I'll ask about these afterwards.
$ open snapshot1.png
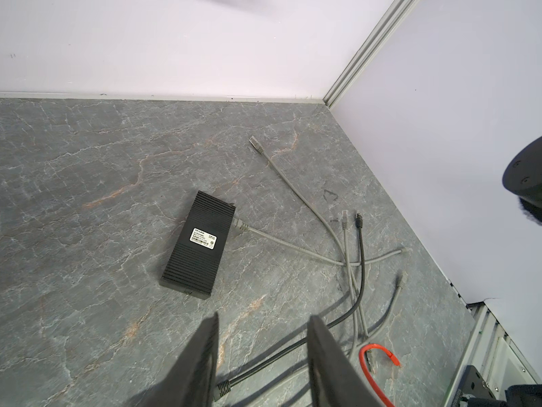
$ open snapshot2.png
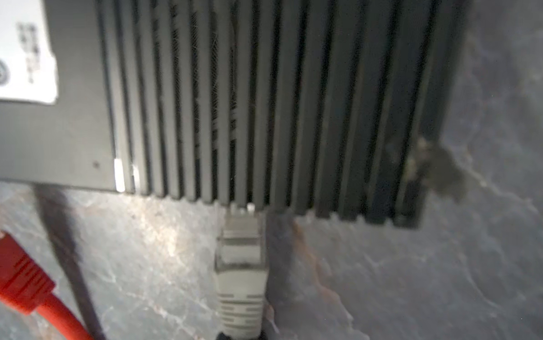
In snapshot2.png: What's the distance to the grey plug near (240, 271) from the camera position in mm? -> around 71 millimeters
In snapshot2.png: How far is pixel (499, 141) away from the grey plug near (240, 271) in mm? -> around 63 millimeters
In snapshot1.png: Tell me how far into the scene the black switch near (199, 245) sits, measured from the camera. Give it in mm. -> around 325 millimeters
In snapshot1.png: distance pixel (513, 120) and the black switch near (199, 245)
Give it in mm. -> around 715 millimeters
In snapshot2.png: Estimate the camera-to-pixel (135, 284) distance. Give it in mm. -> around 93 millimeters
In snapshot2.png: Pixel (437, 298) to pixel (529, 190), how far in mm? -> around 32 millimeters
